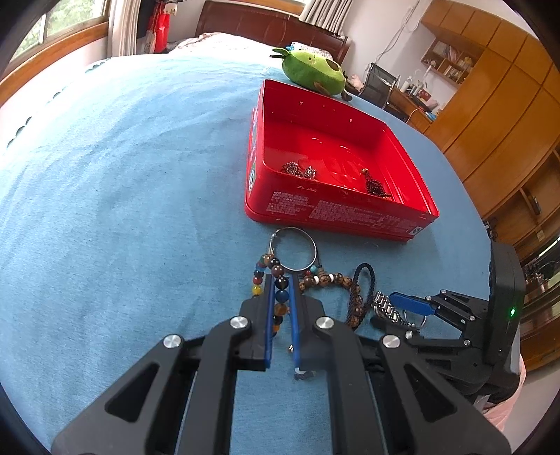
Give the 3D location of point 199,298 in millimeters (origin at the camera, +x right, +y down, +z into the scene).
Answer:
(-66, 55, 159)

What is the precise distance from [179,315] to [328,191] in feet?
0.53

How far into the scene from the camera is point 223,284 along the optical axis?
17.2 centimetres

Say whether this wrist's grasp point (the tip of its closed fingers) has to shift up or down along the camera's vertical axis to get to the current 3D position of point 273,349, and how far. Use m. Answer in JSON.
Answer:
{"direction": "down", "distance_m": 0.063}

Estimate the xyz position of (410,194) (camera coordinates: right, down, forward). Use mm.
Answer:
(205, -57, 296)

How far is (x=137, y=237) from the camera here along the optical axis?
6.42 inches

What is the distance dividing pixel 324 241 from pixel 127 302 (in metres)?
0.20

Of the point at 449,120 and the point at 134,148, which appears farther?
the point at 449,120

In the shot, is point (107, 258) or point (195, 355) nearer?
point (195, 355)

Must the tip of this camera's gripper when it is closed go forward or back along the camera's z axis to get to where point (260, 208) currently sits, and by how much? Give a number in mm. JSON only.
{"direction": "forward", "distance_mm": 69}

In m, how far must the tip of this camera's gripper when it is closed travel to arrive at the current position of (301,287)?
0.06

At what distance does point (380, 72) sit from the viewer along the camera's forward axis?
1598 mm

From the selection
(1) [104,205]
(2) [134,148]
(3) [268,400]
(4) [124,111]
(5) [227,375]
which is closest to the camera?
(5) [227,375]

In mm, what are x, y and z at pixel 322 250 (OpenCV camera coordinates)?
(43, 21, 225)

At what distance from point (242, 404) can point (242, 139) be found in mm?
302

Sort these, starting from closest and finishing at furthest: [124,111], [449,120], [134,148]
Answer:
[134,148] < [124,111] < [449,120]

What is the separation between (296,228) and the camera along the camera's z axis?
22.4 centimetres

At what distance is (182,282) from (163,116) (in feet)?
0.84

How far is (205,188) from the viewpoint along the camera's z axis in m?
0.21

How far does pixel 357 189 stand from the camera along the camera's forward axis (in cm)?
30.5

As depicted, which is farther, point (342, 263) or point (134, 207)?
point (342, 263)

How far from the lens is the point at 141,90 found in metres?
0.28

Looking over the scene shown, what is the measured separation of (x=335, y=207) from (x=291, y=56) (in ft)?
1.52

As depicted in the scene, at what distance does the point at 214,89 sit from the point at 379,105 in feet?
7.13

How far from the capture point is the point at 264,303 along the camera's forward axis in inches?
3.64

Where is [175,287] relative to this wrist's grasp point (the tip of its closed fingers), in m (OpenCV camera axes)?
(-0.085, 0.012, 0.025)

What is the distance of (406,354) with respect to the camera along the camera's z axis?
0.184 feet
